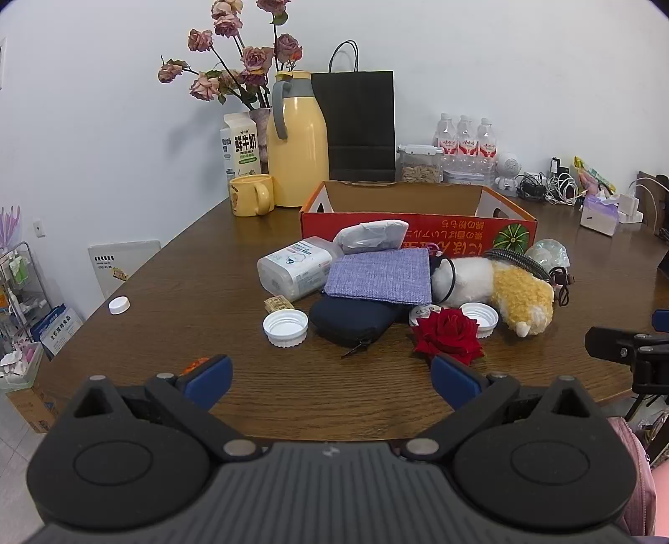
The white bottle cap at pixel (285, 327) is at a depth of 28 cm.
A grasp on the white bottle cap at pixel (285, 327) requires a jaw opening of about 4 cm.
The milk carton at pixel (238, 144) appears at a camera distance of 70 cm.
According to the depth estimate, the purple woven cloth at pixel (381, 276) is 30 cm from the camera.
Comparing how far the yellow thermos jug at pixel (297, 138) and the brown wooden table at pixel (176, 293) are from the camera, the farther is the yellow thermos jug.
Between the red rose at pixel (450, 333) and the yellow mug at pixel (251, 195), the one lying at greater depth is the yellow mug.
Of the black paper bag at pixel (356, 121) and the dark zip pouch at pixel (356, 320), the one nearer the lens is the dark zip pouch.
